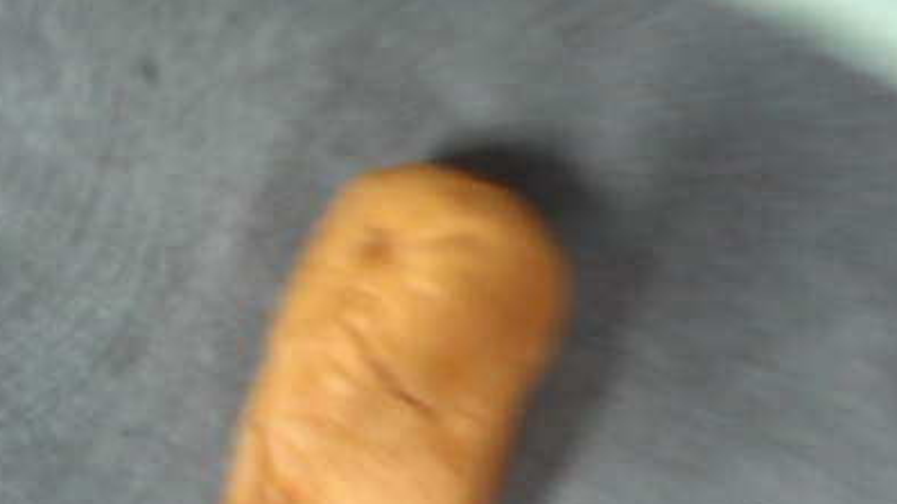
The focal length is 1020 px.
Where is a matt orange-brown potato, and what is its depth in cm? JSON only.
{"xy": [419, 308], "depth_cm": 16.6}
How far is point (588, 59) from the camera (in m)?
0.193
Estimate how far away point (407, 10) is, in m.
0.202
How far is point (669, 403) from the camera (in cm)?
19.3
